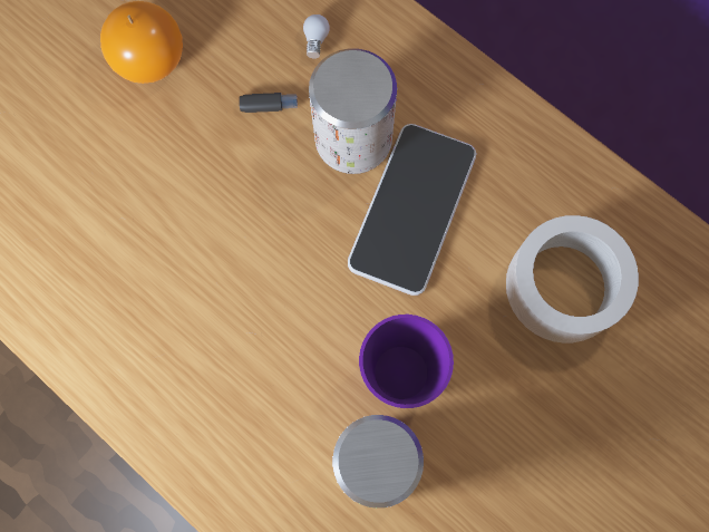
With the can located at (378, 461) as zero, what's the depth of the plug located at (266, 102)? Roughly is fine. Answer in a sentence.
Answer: The gap is 191mm.
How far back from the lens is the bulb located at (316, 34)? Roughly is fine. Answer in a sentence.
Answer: I'd estimate 772mm.
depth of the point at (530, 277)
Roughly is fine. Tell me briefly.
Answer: 682mm.
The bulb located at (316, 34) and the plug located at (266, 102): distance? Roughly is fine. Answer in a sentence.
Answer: That's roughly 83mm.
